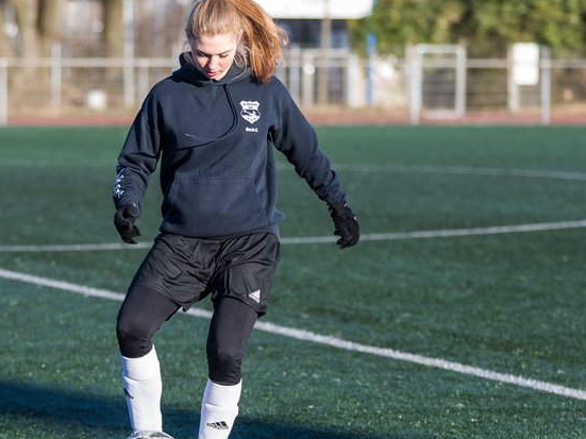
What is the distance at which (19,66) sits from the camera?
128 feet

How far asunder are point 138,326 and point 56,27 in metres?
36.3

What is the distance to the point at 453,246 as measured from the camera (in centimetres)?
1297

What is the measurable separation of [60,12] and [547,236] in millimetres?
28849

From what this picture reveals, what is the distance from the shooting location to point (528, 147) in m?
27.4

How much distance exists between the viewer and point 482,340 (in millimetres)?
8732

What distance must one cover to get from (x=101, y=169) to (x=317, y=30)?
3261cm

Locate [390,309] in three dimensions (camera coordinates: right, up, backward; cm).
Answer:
(55, -51, -975)

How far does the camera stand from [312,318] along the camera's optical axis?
31.2ft

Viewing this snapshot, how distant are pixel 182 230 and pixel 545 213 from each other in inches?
414

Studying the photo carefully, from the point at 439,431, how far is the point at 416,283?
4383 millimetres

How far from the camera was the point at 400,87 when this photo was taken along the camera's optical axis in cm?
4423

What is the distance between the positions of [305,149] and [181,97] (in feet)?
1.50

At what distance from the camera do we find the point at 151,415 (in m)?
5.66

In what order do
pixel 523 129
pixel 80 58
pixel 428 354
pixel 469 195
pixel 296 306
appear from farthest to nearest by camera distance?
pixel 80 58
pixel 523 129
pixel 469 195
pixel 296 306
pixel 428 354

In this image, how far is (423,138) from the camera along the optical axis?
1205 inches

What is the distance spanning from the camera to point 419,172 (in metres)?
21.2

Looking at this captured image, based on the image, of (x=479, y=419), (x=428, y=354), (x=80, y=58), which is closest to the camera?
(x=479, y=419)

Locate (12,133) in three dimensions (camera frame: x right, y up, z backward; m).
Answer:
(-5.24, 1.61, -31.91)

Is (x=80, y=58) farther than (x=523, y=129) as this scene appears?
Yes

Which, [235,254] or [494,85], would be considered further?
[494,85]

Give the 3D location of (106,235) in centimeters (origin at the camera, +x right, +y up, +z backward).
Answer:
(-150, -13, -1377)

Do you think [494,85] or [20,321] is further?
[494,85]
